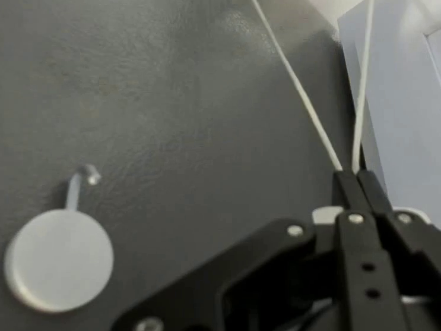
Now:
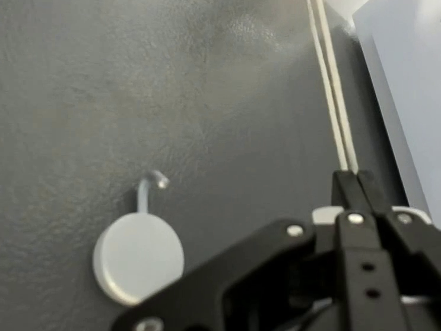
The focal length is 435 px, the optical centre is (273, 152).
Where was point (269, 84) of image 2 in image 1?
[239, 82]
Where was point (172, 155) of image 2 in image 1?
[117, 149]
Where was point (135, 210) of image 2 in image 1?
[62, 206]
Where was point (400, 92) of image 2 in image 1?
[377, 102]
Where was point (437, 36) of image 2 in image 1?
[419, 48]
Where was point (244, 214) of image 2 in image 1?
[193, 218]
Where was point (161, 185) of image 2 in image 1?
[91, 181]
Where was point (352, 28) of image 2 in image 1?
[336, 32]
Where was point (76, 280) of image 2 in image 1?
out of view
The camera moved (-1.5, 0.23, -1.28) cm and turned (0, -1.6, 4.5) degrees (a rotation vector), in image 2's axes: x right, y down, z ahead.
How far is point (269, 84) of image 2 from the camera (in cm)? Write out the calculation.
Match in image 1: (239, 82)
Lens distortion: small
Corrected for the turn = (239, 82) rotated by (0, 1.6, -4.5) degrees = (246, 85)
Parallax in x = 246 − 269 = -23 px
Pixels from centre = 246 − 273 = -27 px
Depth = (focal length × move right − pixels from centre × move ahead) / parallax = (435 × (-1.5) − (-27) × (-1.28)) / (-23) = (-652.5 − 34.56) / (-23) = -687.06 / (-23) = 29.9 cm
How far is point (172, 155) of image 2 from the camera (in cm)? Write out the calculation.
Match in image 1: (117, 149)
Lens distortion: small
Corrected for the turn = (117, 149) rotated by (0, 1.6, -4.5) degrees = (131, 161)
Parallax in x = 131 − 172 = -41 px
Pixels from centre = 131 − 273 = -142 px
Depth = (focal length × move right − pixels from centre × move ahead) / parallax = (435 × (-1.5) − (-142) × (-1.28)) / (-41) = (-652.5 − 181.76) / (-41) = -834.26 / (-41) = 20.3 cm
